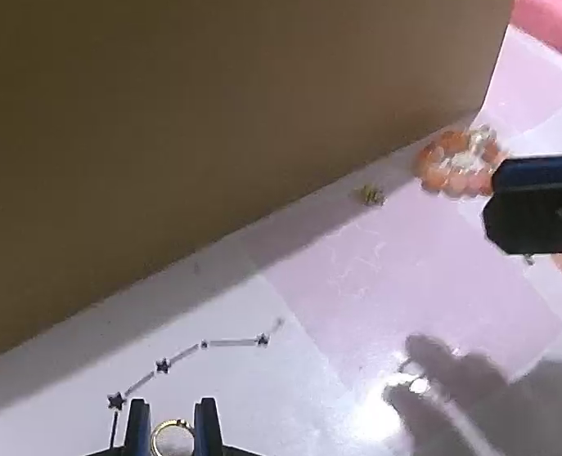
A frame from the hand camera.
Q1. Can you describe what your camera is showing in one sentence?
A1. My gripper is near a gold ring on a pink and white surface with a star pattern, with a beaded bracelet and a large brown panel or box side further back.

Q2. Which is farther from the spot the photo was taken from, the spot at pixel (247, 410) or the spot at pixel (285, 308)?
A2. The spot at pixel (285, 308).

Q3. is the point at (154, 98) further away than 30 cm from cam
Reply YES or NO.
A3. NO.

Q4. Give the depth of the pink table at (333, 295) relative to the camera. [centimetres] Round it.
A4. 17 cm.

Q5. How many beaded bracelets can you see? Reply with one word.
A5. One

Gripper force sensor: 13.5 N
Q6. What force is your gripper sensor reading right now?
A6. It reads 13.5 N.

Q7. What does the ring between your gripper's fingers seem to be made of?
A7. It seems to be made of gold-coloured metal.

